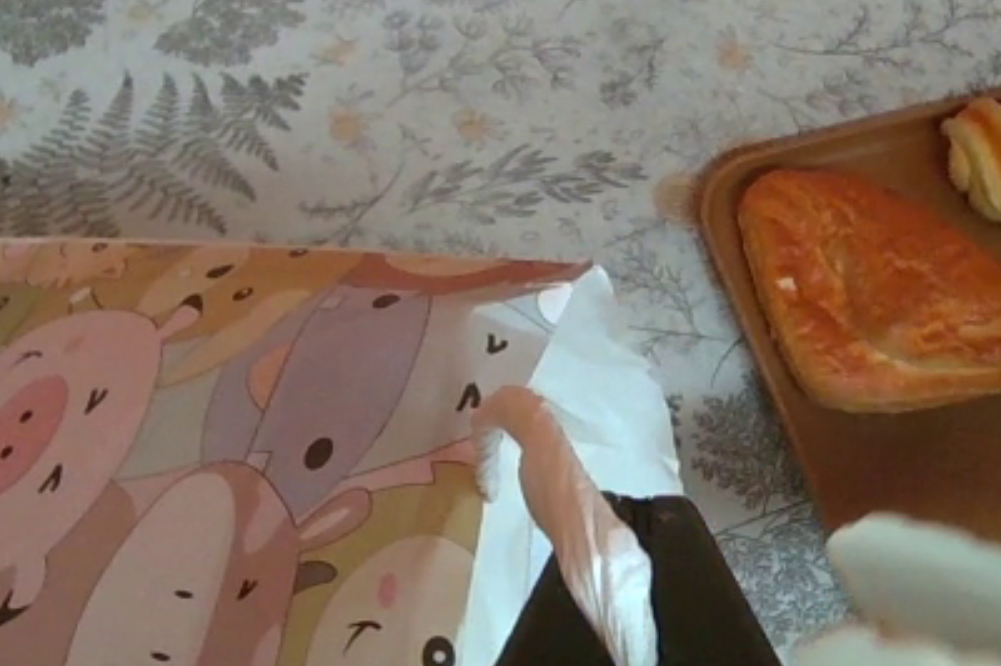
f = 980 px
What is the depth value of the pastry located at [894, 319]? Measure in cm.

38.3 cm, roughly.

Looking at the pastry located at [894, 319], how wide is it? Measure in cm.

About 9.6 cm.

